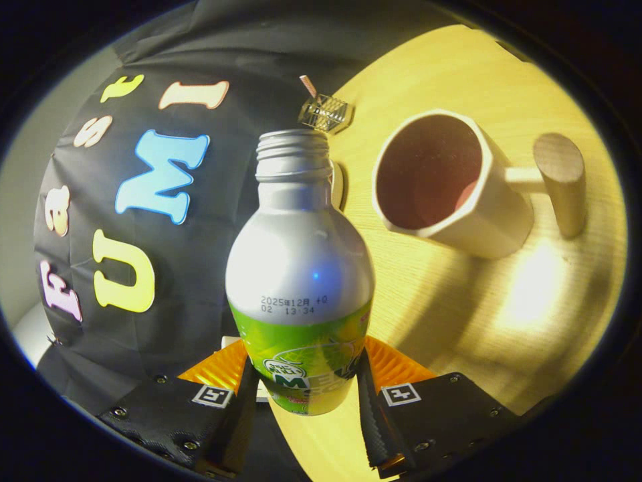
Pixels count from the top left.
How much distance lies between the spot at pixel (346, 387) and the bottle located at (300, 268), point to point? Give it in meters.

0.108

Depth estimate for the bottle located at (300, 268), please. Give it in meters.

0.071

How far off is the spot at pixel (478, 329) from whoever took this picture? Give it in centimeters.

14.3

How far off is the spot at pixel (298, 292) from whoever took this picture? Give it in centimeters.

7.0

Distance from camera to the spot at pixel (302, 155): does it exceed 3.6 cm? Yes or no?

Yes.

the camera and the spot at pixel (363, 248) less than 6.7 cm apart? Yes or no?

No.

